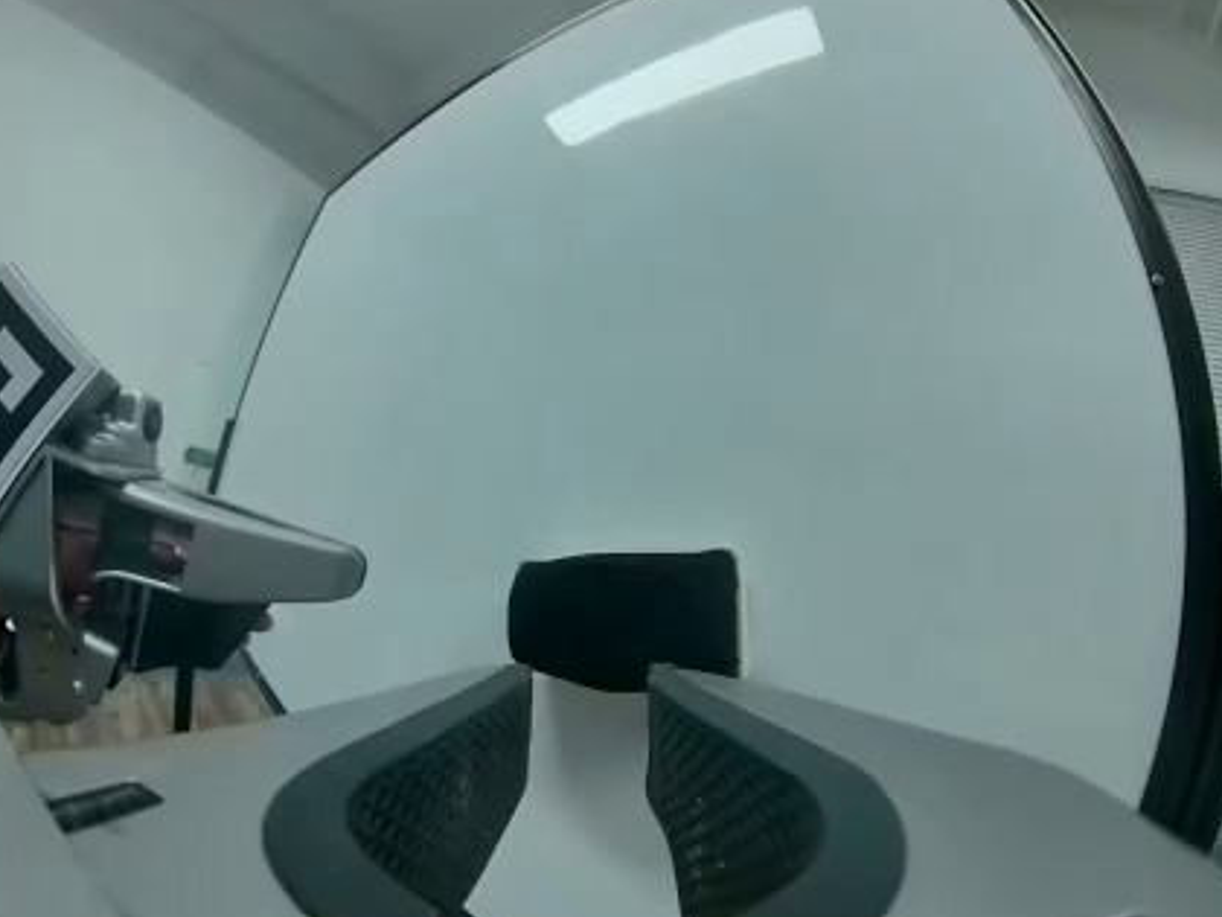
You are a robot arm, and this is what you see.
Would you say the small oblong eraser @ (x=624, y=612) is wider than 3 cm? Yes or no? Yes.
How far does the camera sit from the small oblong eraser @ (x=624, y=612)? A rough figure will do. 16 cm.
